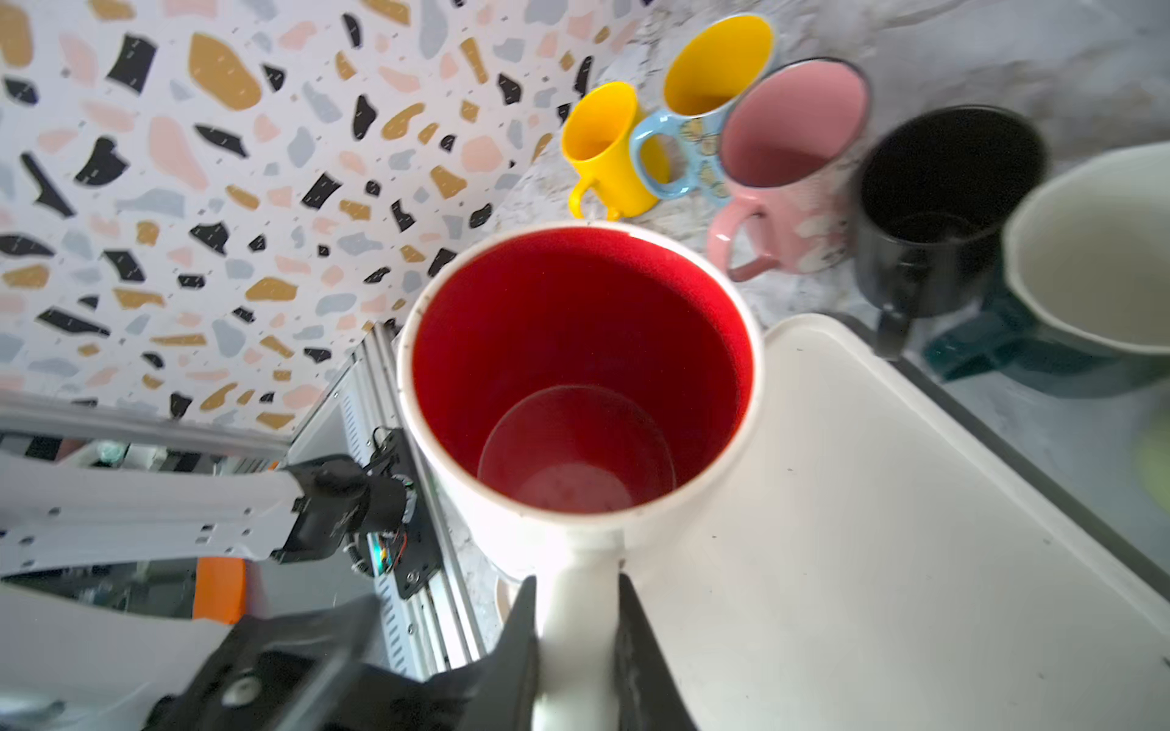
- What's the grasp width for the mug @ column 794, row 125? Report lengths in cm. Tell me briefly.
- Width-wise, the mug @ column 794, row 125 comes in at 7.8 cm.
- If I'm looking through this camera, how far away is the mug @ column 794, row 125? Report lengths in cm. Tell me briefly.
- The mug @ column 794, row 125 sits 29.4 cm from the camera.
